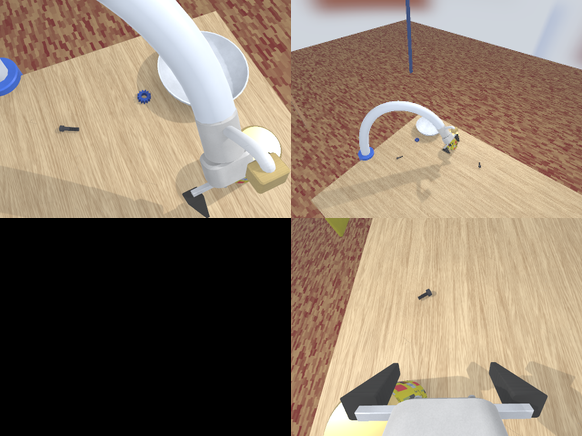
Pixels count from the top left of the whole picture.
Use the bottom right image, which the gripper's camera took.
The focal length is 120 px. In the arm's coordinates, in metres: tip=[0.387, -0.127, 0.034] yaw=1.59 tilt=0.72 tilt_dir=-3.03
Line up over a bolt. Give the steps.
Bolt: at (425, 294)
Where the gripper would land if lowered vertically: (449, 370)
Offset right in the picture: about -0.048 m
Offset up in the picture: about 0.157 m
Picture right, in the arm's axes = (cos(yaw), sin(yaw)) = (cos(1.59), sin(1.59)) = (-0.019, 1.000)
Picture up, in the arm's axes = (-sin(yaw), cos(yaw)) = (-1.000, -0.019)
Move = offset right * picture right + offset up * picture up = -0.048 * (-0.019, 1.000) + 0.157 * (-1.000, -0.019) = (-0.156, -0.051) m
Target = tip + move = (0.387, -0.127) + (-0.156, -0.051) = (0.231, -0.178) m
Length of the move = sqrt((-0.156)^2 + (-0.051)^2) = 0.164 m
Lined up already (within 0.02 m)? 0.164 >= 0.02, so no
